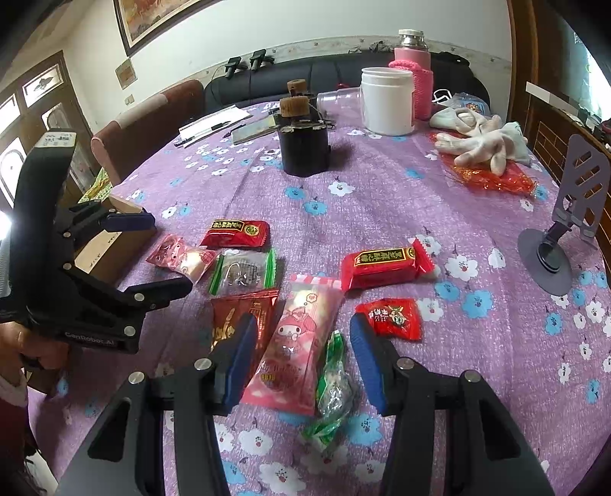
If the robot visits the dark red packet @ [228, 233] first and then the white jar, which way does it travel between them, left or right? right
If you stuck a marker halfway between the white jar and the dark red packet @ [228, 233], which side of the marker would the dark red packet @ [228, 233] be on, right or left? left
